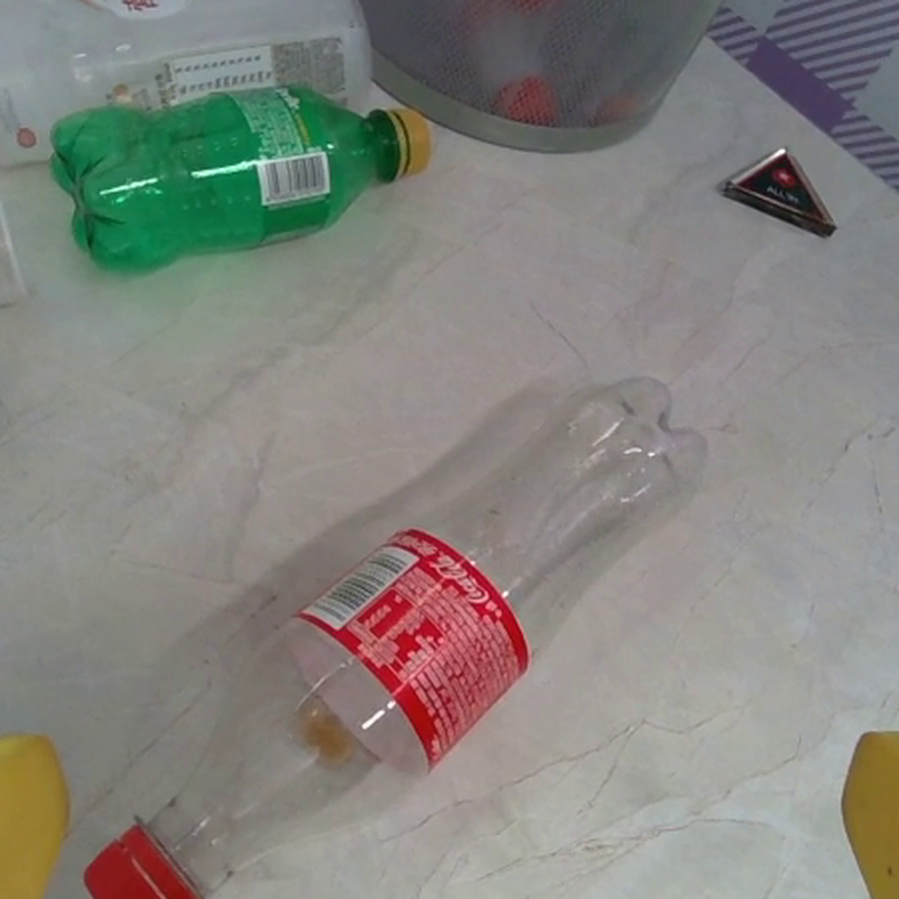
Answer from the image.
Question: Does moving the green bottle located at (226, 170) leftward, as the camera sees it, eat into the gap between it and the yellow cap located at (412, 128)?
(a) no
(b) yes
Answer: a

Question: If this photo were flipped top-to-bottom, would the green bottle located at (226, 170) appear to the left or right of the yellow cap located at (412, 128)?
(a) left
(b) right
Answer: a

